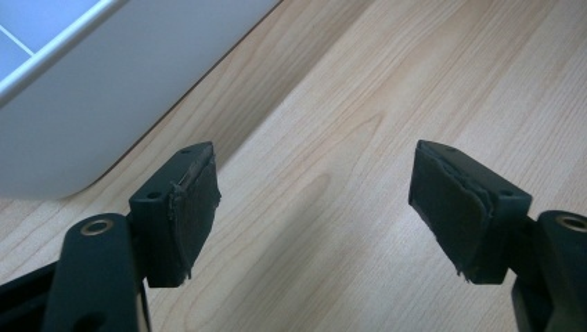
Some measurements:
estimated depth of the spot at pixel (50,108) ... 102 mm
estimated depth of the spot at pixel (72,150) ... 125 mm
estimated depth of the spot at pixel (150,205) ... 69 mm
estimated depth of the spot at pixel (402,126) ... 174 mm
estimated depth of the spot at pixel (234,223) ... 156 mm
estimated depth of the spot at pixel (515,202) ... 66 mm
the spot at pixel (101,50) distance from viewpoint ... 104 mm
